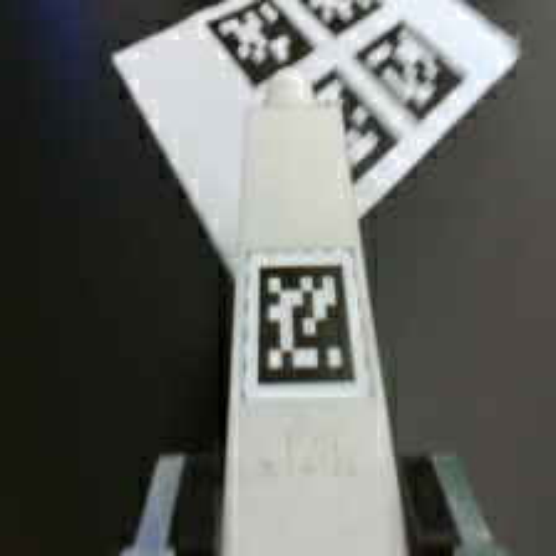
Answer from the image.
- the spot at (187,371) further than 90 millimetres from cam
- Yes.
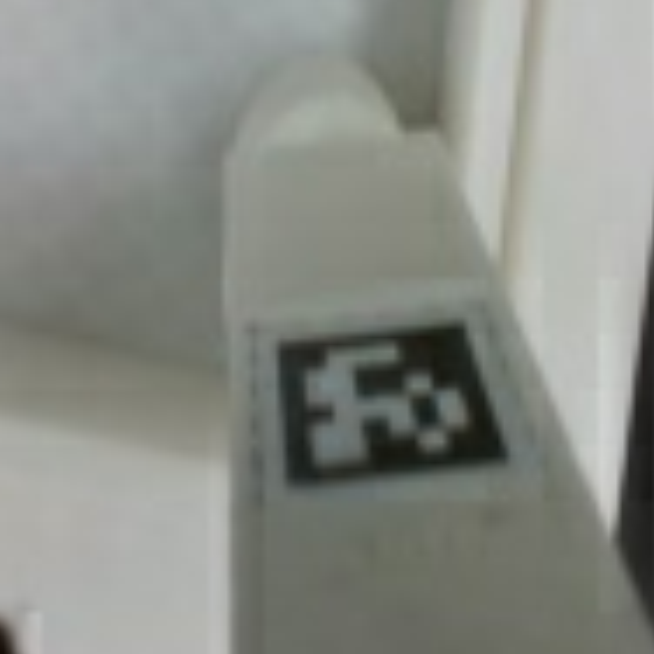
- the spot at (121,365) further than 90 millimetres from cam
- Yes.
